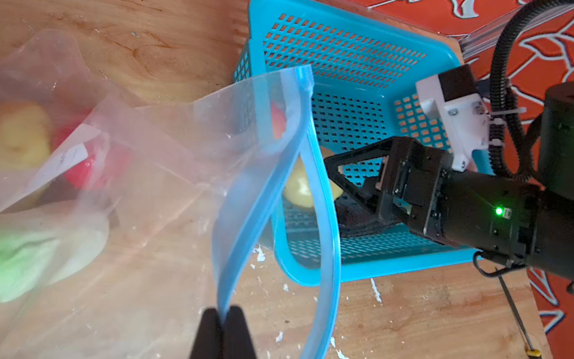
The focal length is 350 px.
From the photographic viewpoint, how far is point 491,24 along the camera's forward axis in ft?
2.627

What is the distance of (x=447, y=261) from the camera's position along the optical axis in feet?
1.352

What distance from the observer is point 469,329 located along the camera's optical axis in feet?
1.956

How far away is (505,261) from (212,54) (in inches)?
13.12

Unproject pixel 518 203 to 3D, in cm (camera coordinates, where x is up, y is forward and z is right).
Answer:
(-1.3, 29.7, 16.2)

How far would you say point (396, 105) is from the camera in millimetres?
585

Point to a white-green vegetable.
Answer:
(35, 252)

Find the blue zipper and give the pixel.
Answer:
(325,257)

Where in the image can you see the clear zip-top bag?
[90, 339]

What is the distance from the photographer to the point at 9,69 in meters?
0.263

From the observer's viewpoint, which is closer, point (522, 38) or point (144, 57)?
point (144, 57)

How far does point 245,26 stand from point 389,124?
0.270 meters

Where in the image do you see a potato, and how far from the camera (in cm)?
[10, 138], 22.4 cm

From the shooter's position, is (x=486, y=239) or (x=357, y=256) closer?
(x=486, y=239)

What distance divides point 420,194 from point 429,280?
0.300 metres

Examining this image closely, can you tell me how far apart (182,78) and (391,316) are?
38.0 centimetres

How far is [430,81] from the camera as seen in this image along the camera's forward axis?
13.85 inches

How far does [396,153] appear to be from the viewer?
1.005 feet

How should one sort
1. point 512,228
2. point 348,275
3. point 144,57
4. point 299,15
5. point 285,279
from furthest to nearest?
point 285,279
point 299,15
point 144,57
point 348,275
point 512,228

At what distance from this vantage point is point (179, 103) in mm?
365

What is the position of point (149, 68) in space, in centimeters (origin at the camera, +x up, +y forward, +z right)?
(11.3, 35.4, -15.1)
